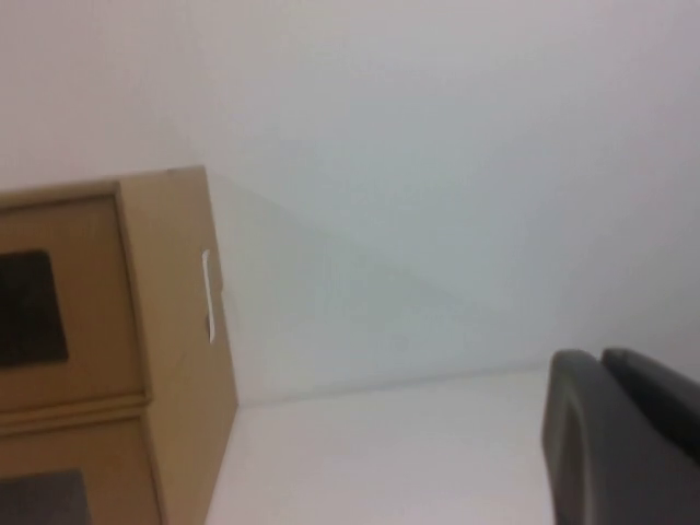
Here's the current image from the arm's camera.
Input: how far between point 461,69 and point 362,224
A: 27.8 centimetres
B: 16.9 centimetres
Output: B
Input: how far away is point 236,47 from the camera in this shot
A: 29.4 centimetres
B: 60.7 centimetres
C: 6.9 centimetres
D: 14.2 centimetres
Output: B
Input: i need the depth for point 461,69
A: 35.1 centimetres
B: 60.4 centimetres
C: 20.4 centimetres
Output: B
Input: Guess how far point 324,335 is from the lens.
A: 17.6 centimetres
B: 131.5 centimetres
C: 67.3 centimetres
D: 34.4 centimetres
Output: C
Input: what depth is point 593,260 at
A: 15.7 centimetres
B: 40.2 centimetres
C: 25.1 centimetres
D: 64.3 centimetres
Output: D
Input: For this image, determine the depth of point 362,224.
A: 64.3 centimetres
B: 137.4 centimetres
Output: A
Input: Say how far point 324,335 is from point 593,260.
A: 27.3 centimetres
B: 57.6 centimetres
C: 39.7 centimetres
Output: A
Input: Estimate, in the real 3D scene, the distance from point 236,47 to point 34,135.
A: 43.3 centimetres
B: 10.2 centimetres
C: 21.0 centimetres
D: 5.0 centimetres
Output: C
